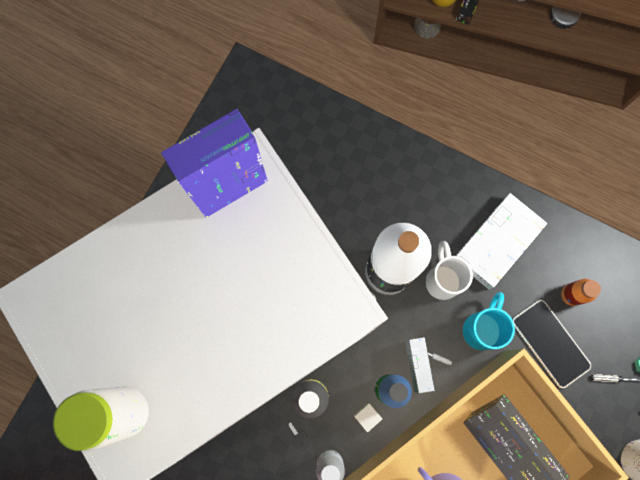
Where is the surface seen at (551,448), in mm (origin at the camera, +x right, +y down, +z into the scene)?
(417, 376, 1210)

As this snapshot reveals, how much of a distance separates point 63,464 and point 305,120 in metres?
0.78

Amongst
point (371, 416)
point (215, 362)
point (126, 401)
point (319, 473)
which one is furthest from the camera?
point (371, 416)

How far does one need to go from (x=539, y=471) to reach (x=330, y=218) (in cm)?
57.9

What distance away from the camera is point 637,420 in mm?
1222

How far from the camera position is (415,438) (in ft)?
3.61

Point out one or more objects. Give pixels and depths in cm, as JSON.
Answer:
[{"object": "jar", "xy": [99, 417], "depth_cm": 65.9}]

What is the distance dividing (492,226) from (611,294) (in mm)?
261

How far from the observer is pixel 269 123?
133.2 centimetres

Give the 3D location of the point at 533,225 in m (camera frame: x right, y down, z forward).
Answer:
(0.398, -0.027, 1.252)

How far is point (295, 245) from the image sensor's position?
844mm

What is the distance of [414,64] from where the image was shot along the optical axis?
7.354 ft

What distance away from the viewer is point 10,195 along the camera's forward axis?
2161 mm

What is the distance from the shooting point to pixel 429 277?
4.027 ft

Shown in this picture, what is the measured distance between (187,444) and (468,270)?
596mm

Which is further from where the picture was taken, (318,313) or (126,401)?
(318,313)

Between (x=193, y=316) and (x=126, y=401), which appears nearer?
(x=126, y=401)

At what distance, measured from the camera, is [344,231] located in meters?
1.29
